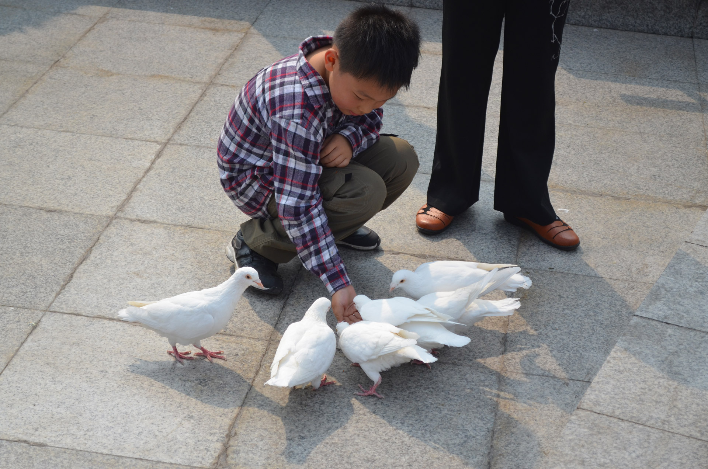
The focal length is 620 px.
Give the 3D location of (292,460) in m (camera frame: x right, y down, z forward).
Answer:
(-0.24, 0.90, 2.46)

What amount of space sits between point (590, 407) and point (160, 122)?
3687 millimetres

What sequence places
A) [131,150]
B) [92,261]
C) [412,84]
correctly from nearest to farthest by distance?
[92,261] < [131,150] < [412,84]

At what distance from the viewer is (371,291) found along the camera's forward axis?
339cm

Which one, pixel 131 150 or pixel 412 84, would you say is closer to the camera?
pixel 131 150

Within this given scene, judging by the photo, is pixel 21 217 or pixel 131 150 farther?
pixel 131 150

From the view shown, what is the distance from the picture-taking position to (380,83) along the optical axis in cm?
260

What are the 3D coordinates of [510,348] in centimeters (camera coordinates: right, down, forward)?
(76, 55, 302)

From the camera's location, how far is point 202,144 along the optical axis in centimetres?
457

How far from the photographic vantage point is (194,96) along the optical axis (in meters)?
5.17

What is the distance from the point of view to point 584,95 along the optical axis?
5.38m

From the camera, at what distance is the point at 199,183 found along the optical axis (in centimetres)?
417

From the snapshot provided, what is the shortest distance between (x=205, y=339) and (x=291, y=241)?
2.15 ft

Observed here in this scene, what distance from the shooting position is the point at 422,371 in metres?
2.90

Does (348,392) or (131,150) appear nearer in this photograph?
(348,392)

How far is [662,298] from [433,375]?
129cm

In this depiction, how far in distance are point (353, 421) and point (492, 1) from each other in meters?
2.18

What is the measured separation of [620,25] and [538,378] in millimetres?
5015

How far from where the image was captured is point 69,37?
19.3 feet

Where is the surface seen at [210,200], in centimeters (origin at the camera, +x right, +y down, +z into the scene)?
(-93, -22, 403)

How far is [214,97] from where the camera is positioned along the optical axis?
16.9 ft

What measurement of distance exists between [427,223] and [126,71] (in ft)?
10.7

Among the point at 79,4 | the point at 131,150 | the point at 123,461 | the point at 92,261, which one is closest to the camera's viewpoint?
the point at 123,461
